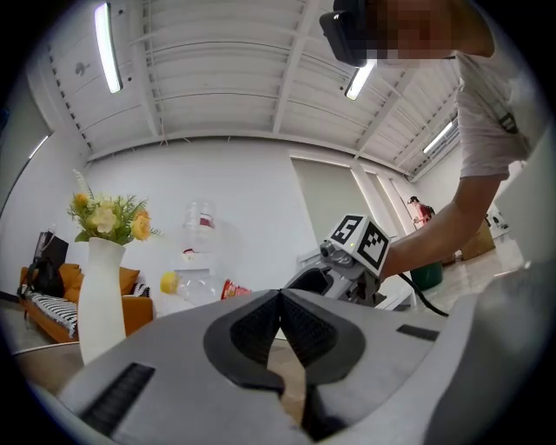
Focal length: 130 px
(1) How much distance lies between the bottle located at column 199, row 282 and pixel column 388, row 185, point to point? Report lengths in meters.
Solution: 4.299
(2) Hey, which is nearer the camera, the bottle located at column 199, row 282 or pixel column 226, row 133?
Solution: bottle located at column 199, row 282
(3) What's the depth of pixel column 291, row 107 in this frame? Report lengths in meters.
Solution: 1.746
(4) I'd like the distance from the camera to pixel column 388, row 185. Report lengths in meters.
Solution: 2.862
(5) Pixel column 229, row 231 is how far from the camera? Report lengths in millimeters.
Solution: 1279
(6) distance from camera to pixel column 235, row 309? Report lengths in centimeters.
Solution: 6.8
